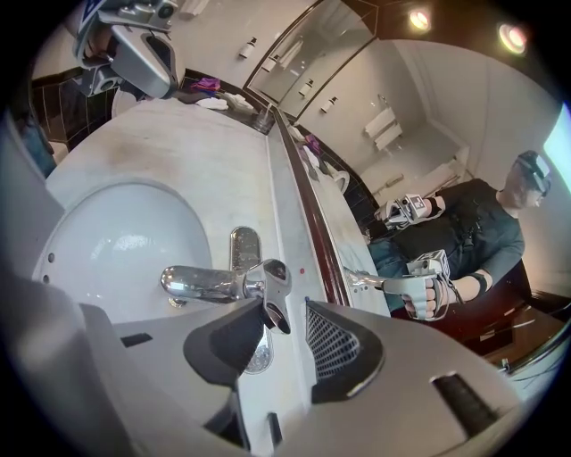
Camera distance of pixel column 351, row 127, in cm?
Around 107.8 cm.

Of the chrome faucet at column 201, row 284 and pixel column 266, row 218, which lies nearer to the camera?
The nearer one is the chrome faucet at column 201, row 284.

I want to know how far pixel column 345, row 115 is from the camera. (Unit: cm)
Roughly 98.0 cm from the viewpoint.

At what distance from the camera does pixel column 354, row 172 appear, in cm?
It's roughly 159.2 cm from the lens.

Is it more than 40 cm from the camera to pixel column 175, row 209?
no

